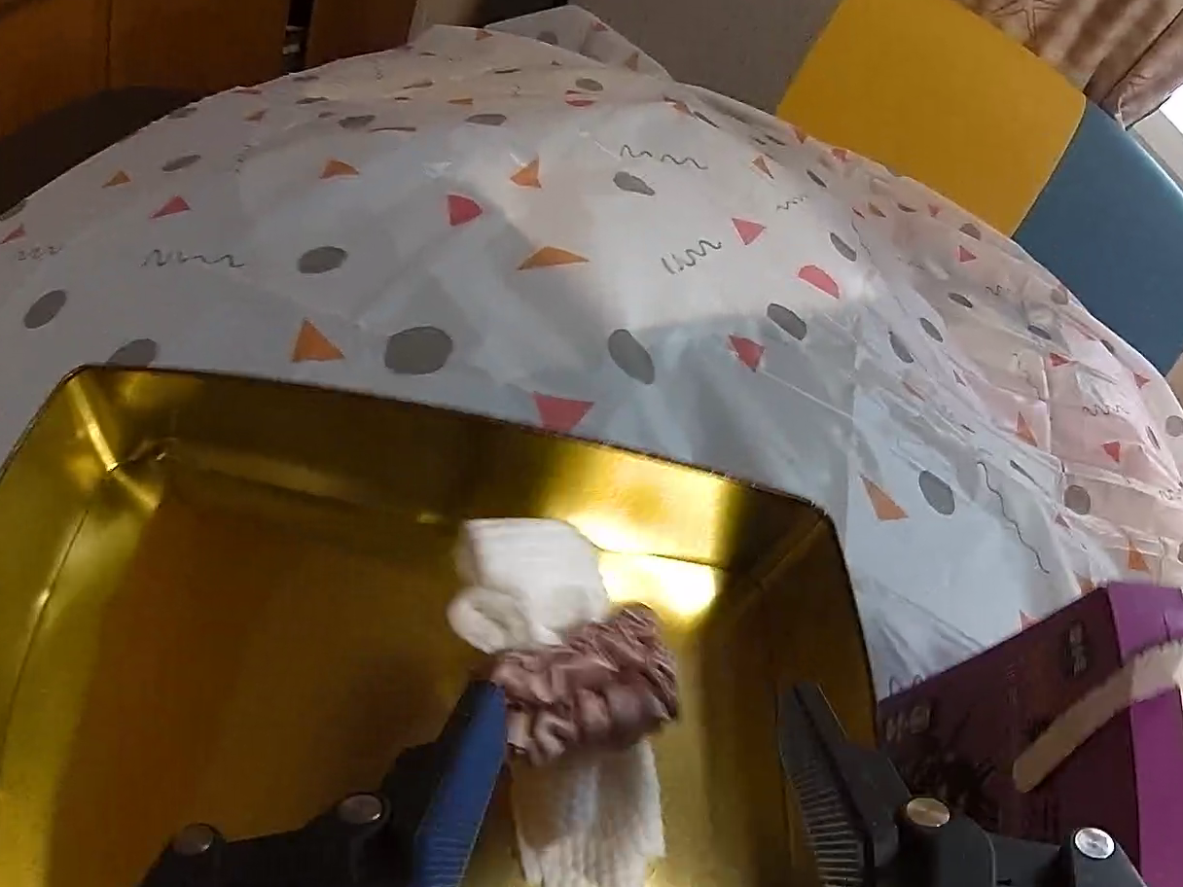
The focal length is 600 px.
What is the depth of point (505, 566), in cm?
15.4
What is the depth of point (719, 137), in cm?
42.7
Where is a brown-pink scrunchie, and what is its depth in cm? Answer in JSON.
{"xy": [604, 687], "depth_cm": 14.8}
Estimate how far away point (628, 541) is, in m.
0.216
